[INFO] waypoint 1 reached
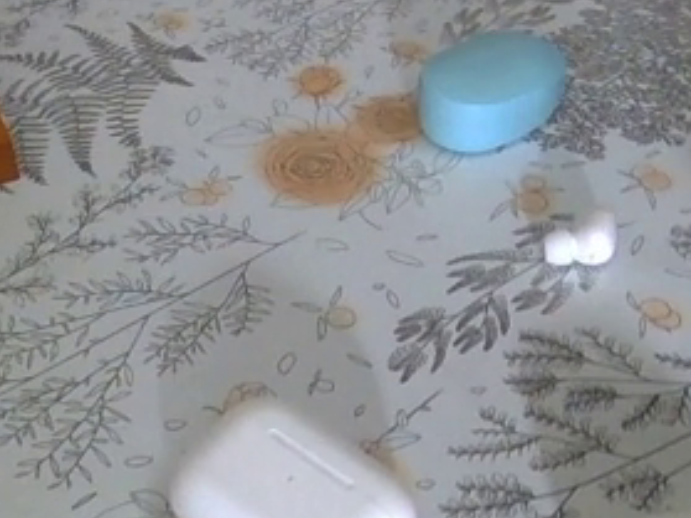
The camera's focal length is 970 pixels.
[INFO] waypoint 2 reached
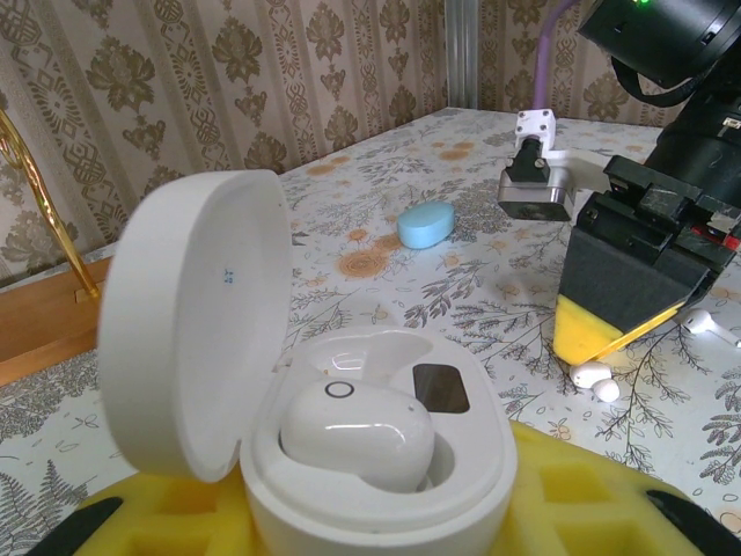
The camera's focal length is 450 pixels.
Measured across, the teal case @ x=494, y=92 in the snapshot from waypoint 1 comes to 0.05 metres.
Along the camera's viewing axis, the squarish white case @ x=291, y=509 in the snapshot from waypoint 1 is 0.23 metres out.
